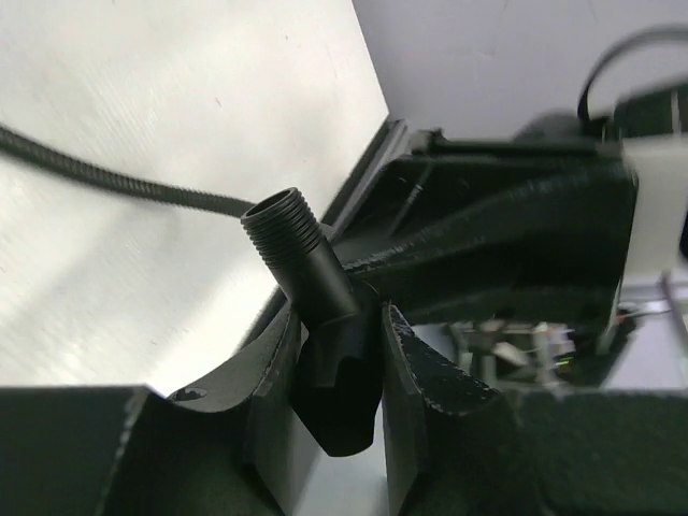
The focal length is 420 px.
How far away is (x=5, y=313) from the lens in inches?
8.54

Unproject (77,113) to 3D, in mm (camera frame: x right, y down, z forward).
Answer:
(-165, -93, 255)

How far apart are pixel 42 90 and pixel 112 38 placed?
6.7 centimetres

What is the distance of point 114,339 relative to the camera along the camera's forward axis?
0.268 m

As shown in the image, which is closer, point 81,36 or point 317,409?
point 317,409

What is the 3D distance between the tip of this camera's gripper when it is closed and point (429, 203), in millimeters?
58

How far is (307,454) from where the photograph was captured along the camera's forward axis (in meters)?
0.427

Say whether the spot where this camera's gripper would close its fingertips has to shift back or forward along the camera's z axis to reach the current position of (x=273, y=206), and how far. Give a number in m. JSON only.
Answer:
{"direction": "back", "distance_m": 0.027}

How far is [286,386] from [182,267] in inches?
9.15

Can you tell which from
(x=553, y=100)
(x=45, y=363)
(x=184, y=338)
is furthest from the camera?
(x=553, y=100)

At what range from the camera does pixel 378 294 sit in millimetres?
164

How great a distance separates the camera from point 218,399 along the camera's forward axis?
70mm

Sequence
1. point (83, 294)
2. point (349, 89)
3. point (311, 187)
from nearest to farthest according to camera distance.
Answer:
1. point (83, 294)
2. point (311, 187)
3. point (349, 89)

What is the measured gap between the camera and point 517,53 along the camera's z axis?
0.643 m

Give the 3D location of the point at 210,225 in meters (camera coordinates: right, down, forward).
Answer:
(-0.113, -0.033, 0.345)

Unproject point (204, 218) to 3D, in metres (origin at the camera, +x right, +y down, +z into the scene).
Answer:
(-0.115, -0.037, 0.340)

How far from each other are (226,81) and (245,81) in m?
0.028

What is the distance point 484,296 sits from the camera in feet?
0.585

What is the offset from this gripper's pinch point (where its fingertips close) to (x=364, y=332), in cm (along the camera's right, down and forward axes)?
(0.7, 0.4, -1.8)

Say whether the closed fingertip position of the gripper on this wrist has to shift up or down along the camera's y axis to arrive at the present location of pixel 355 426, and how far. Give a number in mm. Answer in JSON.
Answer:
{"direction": "down", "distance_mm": 29}

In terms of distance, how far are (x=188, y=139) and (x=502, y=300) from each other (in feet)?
0.879

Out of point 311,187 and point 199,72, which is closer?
point 199,72

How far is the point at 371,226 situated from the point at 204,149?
0.226 meters

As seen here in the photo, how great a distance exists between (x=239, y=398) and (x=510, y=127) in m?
0.756

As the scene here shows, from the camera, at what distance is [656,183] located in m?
0.161

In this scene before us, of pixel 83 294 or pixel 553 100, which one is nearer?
pixel 83 294

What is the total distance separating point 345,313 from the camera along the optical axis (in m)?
0.135
